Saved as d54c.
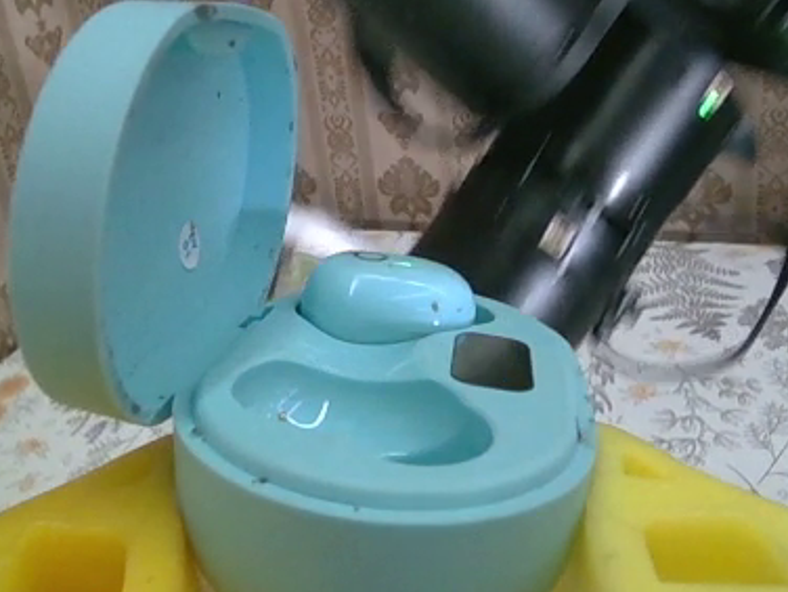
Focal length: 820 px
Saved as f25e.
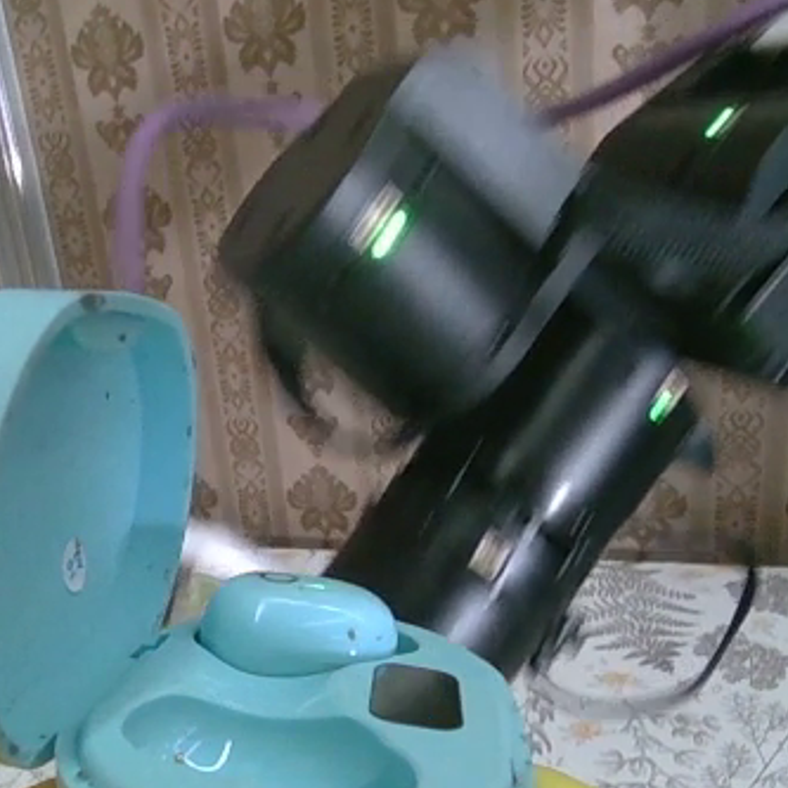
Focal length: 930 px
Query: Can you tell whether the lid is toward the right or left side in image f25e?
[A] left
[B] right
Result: A
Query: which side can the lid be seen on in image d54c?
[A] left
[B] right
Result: A
